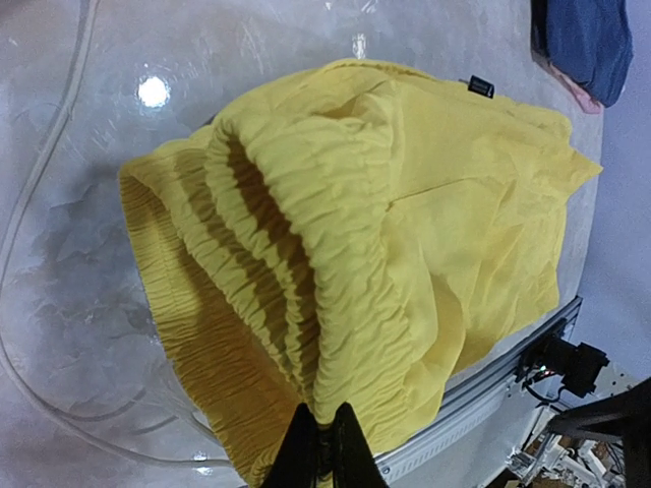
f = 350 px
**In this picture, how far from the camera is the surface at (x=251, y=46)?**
171 millimeters.

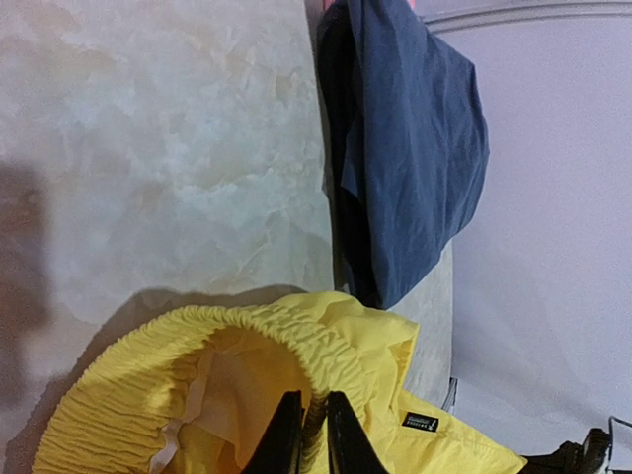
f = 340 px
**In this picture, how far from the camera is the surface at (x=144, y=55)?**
115 millimeters.

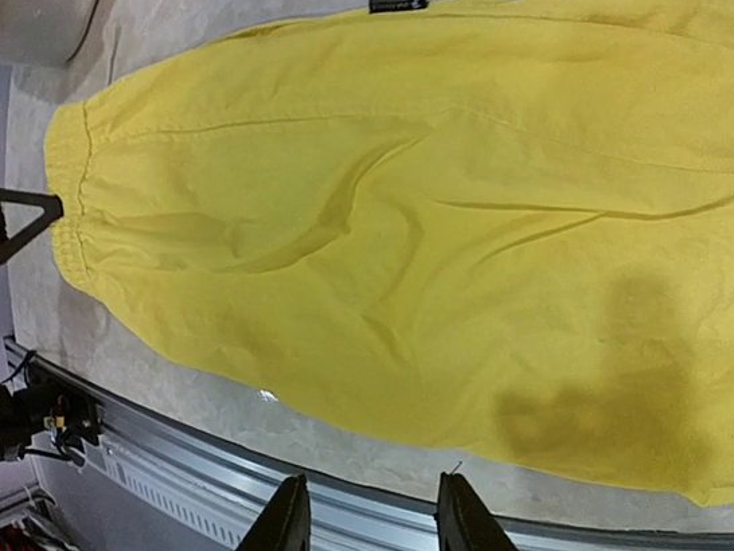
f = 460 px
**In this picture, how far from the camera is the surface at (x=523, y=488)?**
272 millimeters.

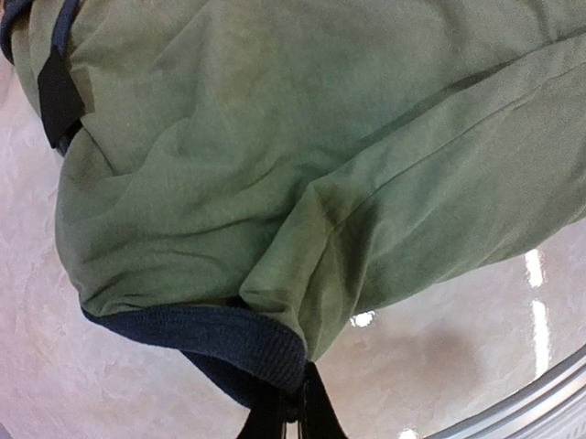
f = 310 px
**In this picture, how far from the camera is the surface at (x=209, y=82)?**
132 millimeters.

